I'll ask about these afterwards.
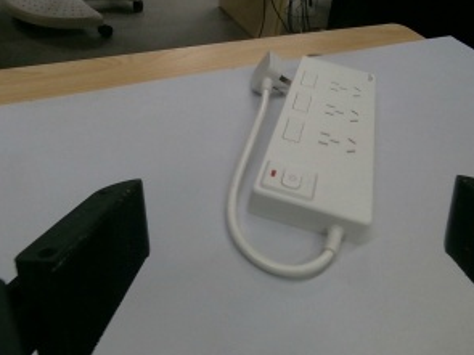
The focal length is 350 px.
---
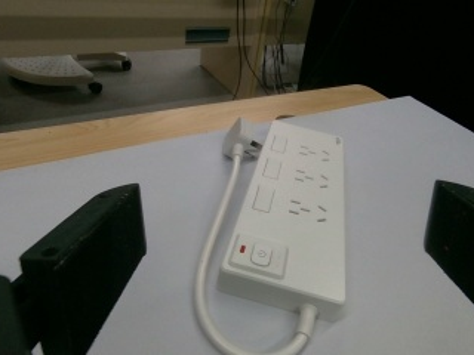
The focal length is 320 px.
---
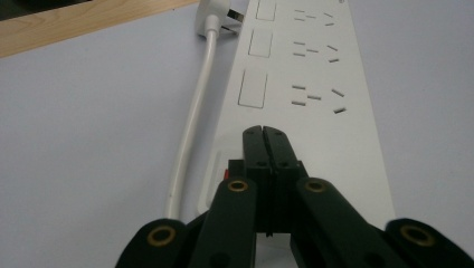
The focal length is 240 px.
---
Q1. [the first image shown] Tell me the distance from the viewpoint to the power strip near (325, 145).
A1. Around 28.0cm

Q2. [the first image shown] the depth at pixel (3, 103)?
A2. Around 34.4cm

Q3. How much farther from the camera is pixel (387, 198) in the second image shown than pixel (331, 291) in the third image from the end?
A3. 10.9cm

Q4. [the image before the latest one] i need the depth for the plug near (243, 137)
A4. Around 32.7cm

